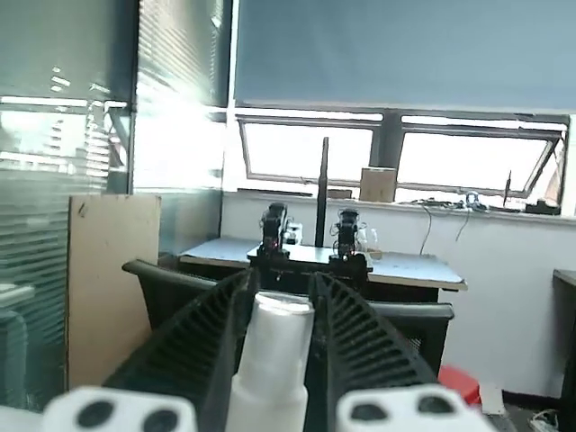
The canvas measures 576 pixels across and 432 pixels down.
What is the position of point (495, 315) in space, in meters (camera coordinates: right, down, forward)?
(1.022, 0.507, 2.085)

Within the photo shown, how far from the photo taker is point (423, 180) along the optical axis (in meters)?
2.35

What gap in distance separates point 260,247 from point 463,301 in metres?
1.32

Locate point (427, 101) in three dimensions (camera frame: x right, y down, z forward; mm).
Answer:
(697, -607, 2146)

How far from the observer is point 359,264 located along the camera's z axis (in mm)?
1185

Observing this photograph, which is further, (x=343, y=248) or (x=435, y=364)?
(x=343, y=248)

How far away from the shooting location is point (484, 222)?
207.3cm

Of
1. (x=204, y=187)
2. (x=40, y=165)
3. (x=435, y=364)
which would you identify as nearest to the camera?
(x=435, y=364)

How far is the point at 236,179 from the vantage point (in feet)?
8.14

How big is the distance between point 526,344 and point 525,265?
40.6cm

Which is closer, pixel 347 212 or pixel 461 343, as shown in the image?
pixel 347 212

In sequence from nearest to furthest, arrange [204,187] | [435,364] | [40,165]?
1. [435,364]
2. [40,165]
3. [204,187]

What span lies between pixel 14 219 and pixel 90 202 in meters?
0.20

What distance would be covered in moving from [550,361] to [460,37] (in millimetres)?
1716

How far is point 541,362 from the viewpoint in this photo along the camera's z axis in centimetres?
207.4

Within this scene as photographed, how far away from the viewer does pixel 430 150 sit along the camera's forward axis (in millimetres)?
2317

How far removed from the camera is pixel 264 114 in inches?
92.37

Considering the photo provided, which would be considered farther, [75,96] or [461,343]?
[461,343]

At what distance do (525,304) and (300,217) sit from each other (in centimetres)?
123.0

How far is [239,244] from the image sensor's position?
6.903 ft

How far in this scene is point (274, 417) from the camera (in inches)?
5.16

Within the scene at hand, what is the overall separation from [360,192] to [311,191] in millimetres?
364

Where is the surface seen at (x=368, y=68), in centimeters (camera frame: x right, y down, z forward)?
(38.9, -78.8, 217.1)
